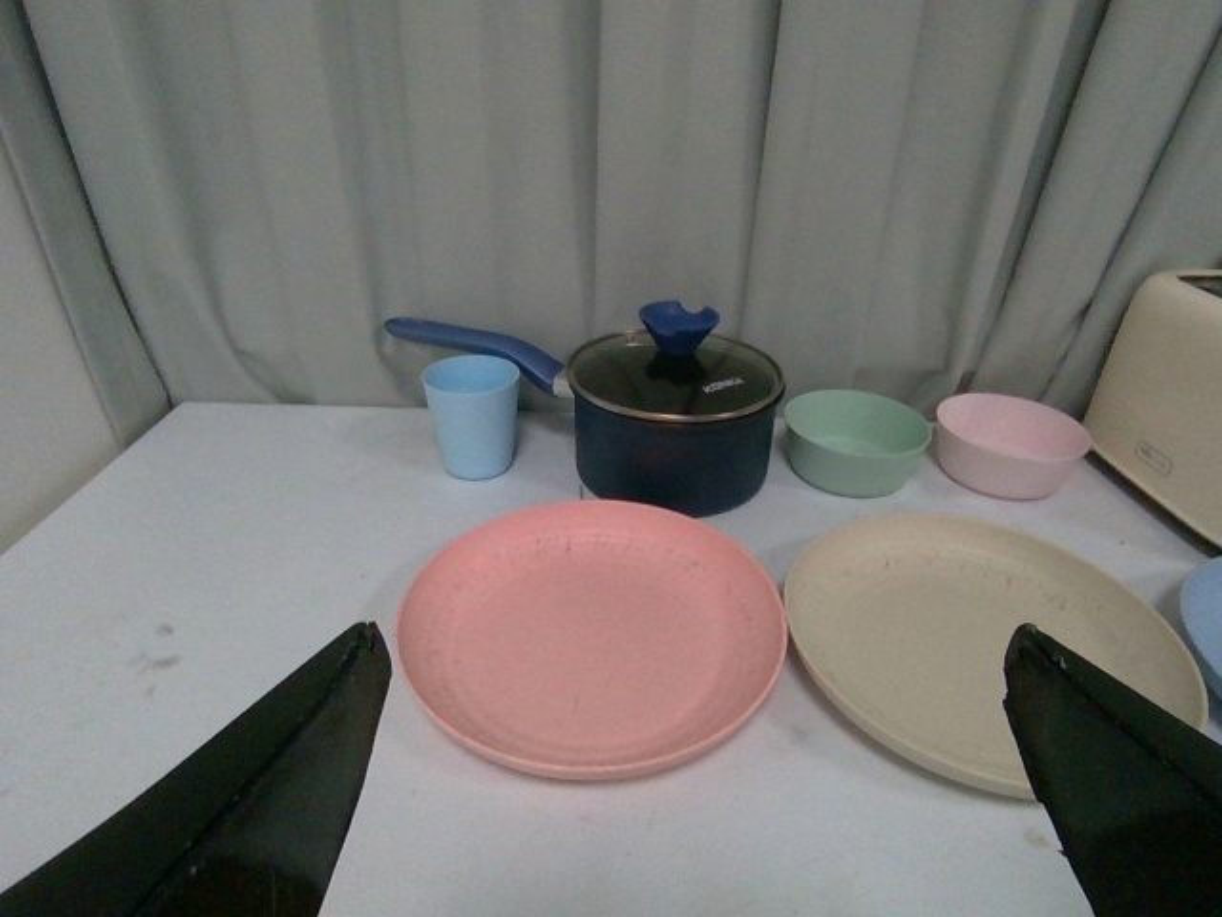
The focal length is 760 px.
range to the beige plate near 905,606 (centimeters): 49.0
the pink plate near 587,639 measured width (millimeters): 217
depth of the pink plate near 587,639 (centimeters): 46.1
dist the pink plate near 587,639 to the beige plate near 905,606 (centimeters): 20.7
